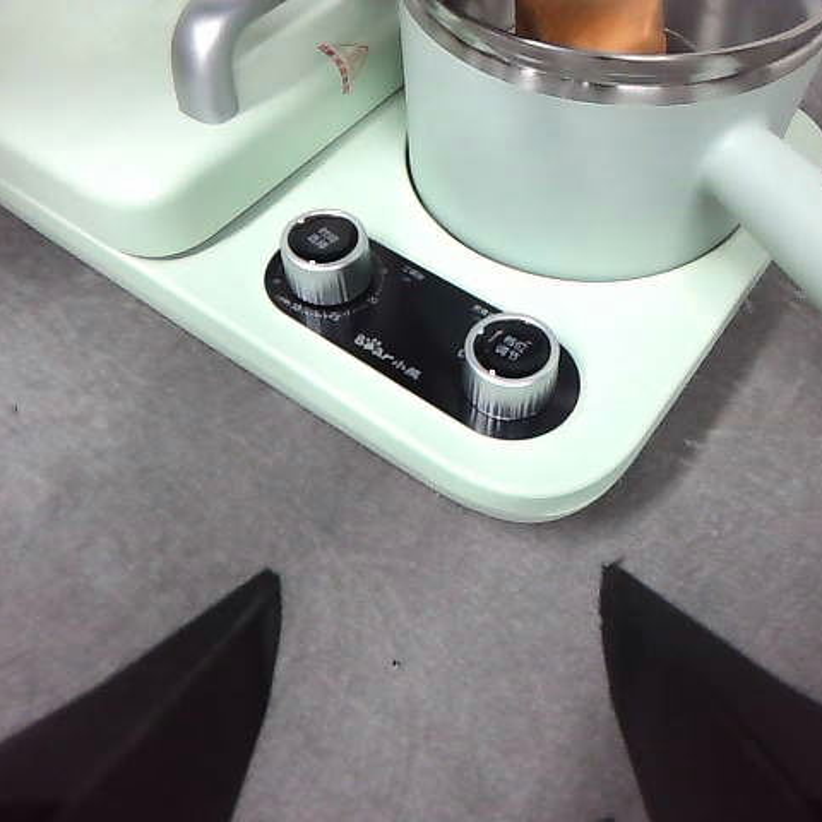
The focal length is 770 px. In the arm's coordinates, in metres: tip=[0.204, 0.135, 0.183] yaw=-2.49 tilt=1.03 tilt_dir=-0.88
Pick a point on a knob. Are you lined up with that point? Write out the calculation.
Knob: at (512, 351)
Spot straight below the gripper: (462, 808)
Gap right in the picture ≈ 0.021 m
Gap up in the picture ≈ 0.125 m
Picture right, in the arm's axes = (cos(yaw), sin(yaw)) = (cos(-2.49), sin(-2.49)) = (-0.795, -0.606)
Picture up, in the arm's axes = (-sin(yaw), cos(yaw)) = (0.606, -0.795)
Move = gap right * picture right + gap up * picture up = 0.021 * (-0.795, -0.606) + 0.125 * (0.606, -0.795) = (0.059, -0.112) m
Goal = tip + move = (0.204, 0.135) + (0.059, -0.112) = (0.263, 0.023) m
Distance to move = sqrt(0.059^2 + (-0.112)^2) = 0.127 m
Lined up (within 0.02 m)? 0.127 >= 0.02, so no
